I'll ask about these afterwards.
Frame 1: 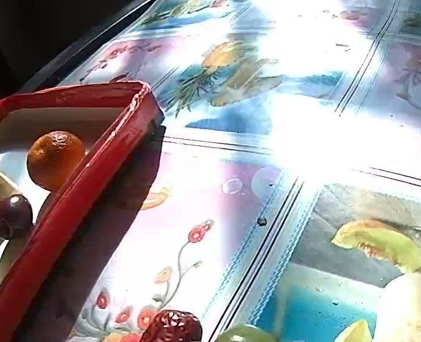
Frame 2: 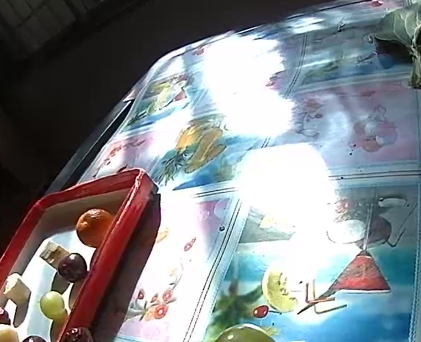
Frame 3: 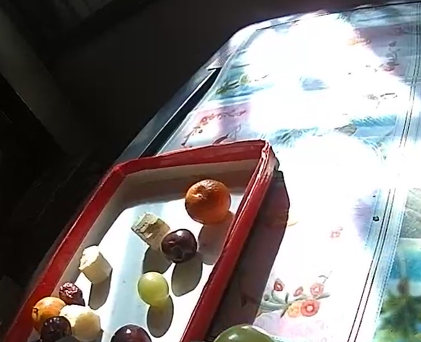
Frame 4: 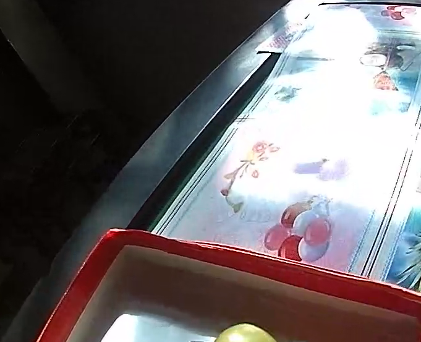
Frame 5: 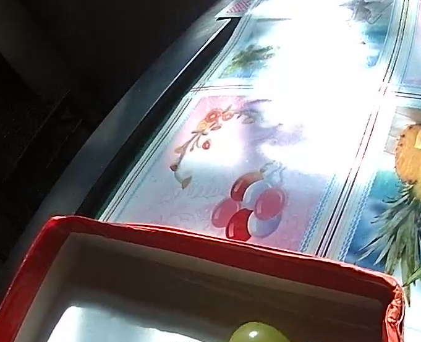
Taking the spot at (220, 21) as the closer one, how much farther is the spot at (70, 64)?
From the camera, the spot at (70, 64) is more distant than the spot at (220, 21) by 1.358 meters.
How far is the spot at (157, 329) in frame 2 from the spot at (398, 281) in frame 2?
The straight-line distance between the spot at (157, 329) in frame 2 and the spot at (398, 281) in frame 2 is 0.157 meters.
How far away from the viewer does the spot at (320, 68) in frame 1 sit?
The z-distance from the camera to the spot at (320, 68) in frame 1 is 0.237 meters.
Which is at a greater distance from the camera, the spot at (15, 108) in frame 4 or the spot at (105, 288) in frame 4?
Of the spot at (15, 108) in frame 4 and the spot at (105, 288) in frame 4, the more remote from the camera is the spot at (15, 108) in frame 4.
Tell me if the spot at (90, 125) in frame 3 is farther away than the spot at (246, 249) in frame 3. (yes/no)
yes
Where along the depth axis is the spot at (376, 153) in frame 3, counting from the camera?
The z-distance from the camera to the spot at (376, 153) in frame 3 is 0.282 meters.
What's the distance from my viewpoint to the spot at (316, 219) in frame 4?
The distance from the camera to the spot at (316, 219) in frame 4 is 0.219 meters.
